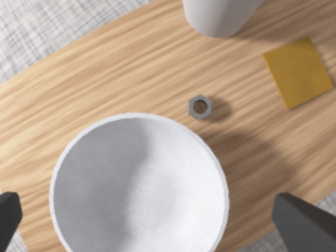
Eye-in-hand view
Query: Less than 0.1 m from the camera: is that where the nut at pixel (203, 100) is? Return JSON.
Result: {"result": false}
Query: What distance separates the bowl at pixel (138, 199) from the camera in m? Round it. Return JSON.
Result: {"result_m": 0.20}
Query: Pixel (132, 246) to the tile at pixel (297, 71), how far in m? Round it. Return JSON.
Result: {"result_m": 0.18}
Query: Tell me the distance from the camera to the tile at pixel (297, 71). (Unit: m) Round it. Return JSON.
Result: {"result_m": 0.20}
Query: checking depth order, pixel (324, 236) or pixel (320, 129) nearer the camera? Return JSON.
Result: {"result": "pixel (324, 236)"}
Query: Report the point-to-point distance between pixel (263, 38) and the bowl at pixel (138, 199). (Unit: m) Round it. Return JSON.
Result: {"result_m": 0.16}
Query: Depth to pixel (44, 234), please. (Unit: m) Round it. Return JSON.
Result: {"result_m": 0.20}
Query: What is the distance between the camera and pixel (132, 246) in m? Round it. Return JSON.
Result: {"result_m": 0.19}
